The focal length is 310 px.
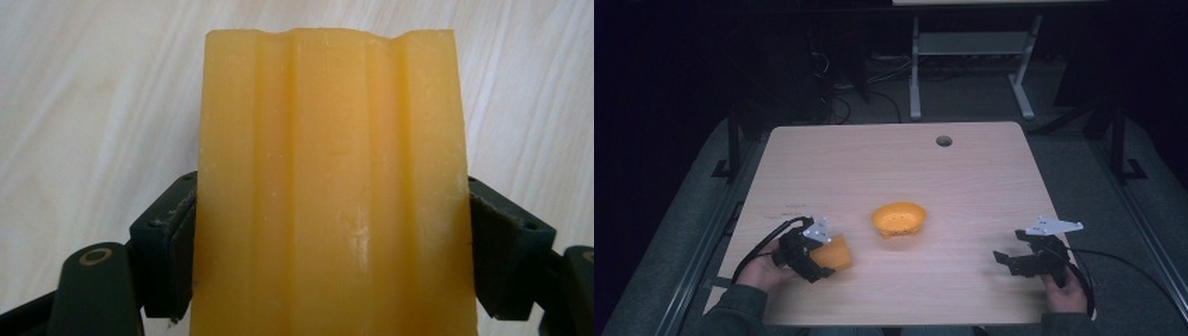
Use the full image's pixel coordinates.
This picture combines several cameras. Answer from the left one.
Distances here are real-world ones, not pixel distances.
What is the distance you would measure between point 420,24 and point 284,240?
4.74 inches

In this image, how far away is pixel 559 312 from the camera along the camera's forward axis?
0.061 metres

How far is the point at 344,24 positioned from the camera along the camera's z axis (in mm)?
139

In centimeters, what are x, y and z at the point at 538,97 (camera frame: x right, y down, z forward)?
(10.5, -3.1, 13.1)

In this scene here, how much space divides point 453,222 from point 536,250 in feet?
0.055

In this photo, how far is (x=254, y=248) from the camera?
7.4 cm

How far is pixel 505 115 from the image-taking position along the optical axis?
130mm

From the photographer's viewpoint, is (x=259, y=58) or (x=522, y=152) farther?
(x=522, y=152)

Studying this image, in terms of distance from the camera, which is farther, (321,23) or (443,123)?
(321,23)

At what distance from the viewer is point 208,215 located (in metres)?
0.075

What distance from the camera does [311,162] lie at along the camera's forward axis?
7.5cm

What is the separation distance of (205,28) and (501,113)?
13.8cm

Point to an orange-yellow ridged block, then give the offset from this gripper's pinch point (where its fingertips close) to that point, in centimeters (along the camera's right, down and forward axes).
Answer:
(330,182), offset (-0.2, -0.4, -3.9)

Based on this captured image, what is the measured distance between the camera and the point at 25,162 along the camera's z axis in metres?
0.135

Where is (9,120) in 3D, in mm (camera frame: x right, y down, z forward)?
(-131, -22, 138)

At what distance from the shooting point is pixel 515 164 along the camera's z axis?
0.418 ft

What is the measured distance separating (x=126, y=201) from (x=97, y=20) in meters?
0.088

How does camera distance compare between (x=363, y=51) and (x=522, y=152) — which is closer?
(x=363, y=51)
